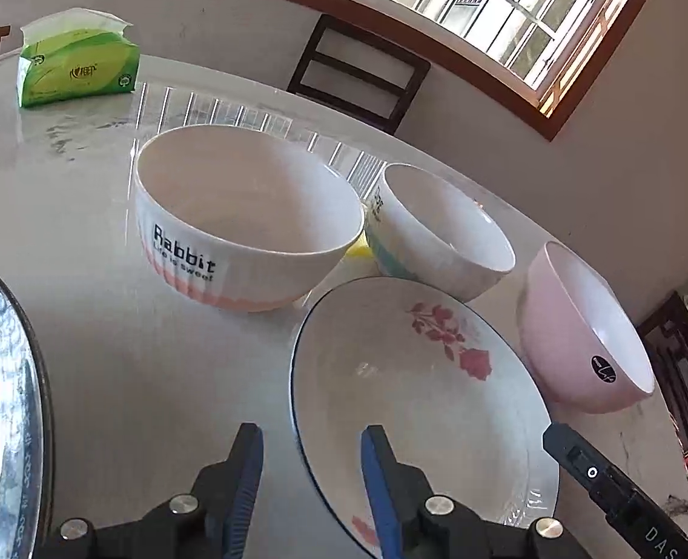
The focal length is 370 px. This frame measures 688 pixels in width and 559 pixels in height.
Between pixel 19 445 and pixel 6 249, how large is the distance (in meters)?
0.128

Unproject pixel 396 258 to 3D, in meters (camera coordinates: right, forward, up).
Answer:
(0.033, 0.233, 0.014)

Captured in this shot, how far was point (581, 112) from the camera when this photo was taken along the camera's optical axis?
1018 mm

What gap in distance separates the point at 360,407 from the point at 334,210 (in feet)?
0.346

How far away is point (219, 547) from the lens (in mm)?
58

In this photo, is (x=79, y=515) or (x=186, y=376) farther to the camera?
(x=186, y=376)

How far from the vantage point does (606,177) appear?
1.173m

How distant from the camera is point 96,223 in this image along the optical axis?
0.613ft

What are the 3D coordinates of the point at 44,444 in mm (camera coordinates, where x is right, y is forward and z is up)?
(-92, 79, -48)

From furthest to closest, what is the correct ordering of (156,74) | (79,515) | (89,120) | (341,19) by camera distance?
(341,19)
(156,74)
(89,120)
(79,515)

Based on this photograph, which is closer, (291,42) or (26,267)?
(26,267)

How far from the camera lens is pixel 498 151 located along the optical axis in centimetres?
114.2

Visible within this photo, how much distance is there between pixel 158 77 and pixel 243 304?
1.364ft

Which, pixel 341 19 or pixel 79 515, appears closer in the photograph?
pixel 79 515

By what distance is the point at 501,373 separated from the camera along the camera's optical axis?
222 mm

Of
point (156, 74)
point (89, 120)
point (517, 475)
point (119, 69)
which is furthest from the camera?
point (156, 74)

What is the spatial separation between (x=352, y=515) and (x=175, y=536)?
0.080m

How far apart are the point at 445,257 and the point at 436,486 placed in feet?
0.416

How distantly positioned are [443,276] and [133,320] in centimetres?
17.5

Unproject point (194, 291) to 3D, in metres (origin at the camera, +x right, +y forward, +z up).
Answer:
(-0.064, 0.151, -0.004)

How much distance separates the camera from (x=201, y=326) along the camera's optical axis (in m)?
0.172

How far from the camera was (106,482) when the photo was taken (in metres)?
0.101

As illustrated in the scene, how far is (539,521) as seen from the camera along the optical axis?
6.2cm
